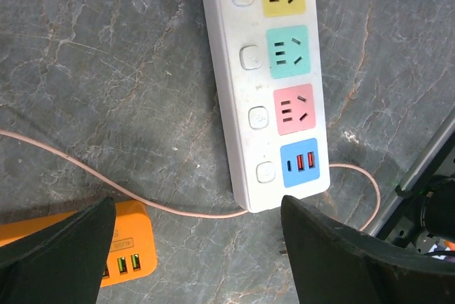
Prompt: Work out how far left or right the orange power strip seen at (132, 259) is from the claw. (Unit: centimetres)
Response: Looks like 4.6 cm to the left.

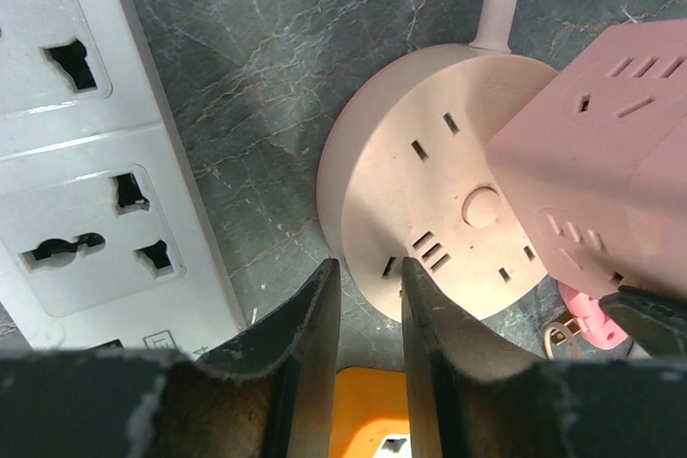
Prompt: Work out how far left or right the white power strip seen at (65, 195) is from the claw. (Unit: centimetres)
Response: Looks like 6.9 cm to the left.

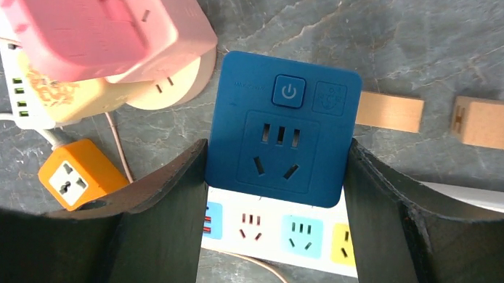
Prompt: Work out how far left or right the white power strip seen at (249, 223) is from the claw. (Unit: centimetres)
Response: Looks like 2.4 cm to the left.

